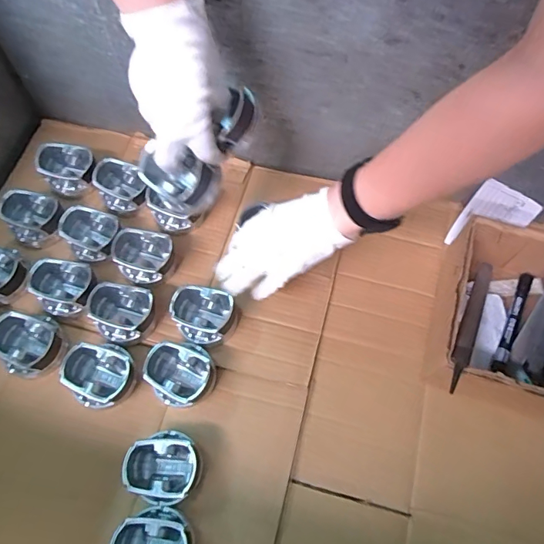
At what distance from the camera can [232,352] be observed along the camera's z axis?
0.550m

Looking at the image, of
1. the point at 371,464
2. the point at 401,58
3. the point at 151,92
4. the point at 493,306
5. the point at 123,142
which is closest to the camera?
the point at 151,92

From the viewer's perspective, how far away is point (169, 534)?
440 mm

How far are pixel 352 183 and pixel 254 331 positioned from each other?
24.6cm

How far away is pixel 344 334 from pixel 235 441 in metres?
0.188

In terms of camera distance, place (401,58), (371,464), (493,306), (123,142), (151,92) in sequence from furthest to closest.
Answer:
(123,142) > (493,306) > (371,464) > (401,58) > (151,92)

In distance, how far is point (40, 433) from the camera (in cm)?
52.6

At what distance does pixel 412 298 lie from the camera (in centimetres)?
58.9

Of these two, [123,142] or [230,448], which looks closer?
[230,448]

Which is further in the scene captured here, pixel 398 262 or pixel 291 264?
pixel 398 262

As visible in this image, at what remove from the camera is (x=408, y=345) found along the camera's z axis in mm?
563

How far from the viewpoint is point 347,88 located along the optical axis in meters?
0.504

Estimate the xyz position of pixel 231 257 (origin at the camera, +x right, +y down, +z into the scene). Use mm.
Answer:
(-44, -15, 476)

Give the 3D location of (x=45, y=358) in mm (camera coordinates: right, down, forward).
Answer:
(-263, 101, 508)

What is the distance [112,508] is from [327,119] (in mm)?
522

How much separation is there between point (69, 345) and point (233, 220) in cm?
27.5

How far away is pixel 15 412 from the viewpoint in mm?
530

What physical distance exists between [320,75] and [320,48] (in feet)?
0.110

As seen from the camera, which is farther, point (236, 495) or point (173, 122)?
point (236, 495)

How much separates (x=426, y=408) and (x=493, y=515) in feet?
0.415

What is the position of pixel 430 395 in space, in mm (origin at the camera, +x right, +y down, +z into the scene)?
(193, 151, 534)

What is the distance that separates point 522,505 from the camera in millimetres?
485

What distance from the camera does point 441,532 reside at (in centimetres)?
47.3
